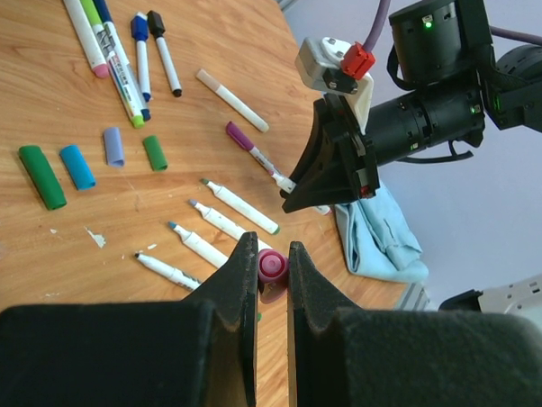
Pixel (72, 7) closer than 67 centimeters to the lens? yep
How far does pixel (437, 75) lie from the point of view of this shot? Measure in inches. Estimated at 11.7 inches.
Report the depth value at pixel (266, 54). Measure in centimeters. Close to 63.3 centimeters.
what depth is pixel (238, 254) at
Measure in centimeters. Approximately 11.9 centimeters.
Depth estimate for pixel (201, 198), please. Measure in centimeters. Its depth is about 33.9 centimeters.
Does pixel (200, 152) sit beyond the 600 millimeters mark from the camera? nope
